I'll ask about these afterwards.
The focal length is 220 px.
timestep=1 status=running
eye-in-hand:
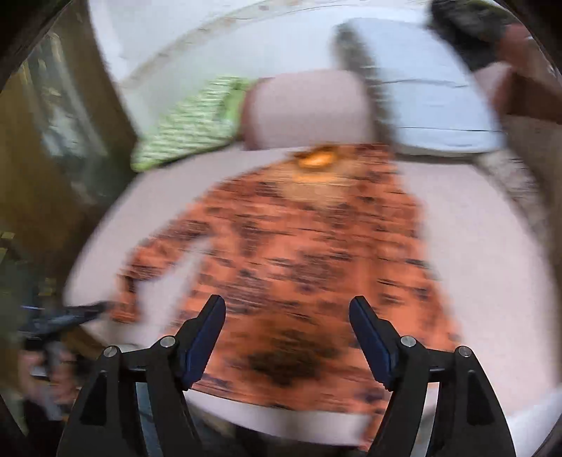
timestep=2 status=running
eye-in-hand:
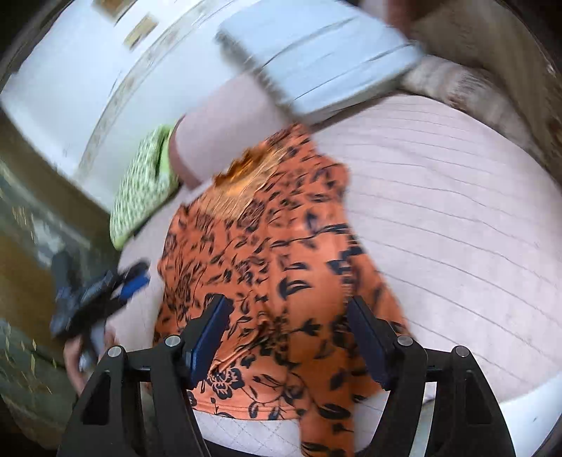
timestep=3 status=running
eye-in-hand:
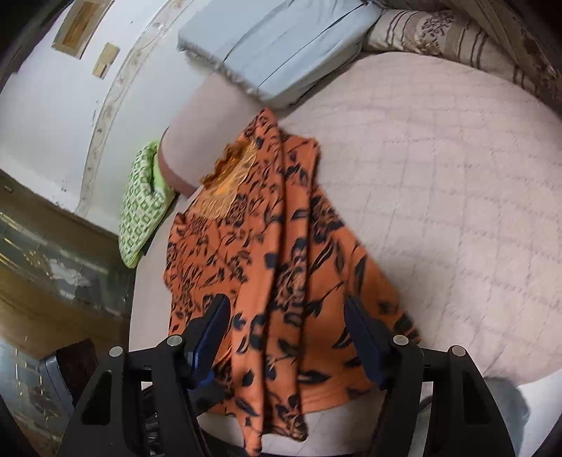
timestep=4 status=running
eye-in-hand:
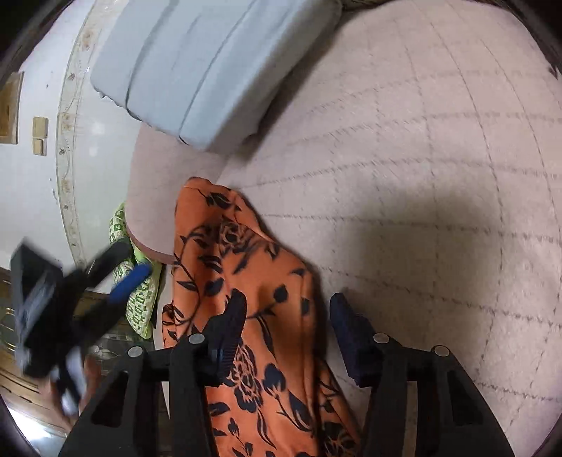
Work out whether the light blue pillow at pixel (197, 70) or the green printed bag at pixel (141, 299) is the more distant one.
Looks like the green printed bag.
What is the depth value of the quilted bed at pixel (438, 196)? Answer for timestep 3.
Roughly 161 millimetres from the viewpoint.
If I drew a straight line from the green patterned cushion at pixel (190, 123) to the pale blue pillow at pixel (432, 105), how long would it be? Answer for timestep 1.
Around 769 millimetres.
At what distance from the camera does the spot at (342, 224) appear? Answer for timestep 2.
It's about 263 millimetres away.
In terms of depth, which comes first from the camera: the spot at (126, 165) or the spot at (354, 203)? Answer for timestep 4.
The spot at (354, 203) is the nearer one.
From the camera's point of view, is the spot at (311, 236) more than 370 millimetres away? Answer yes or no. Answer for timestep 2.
no
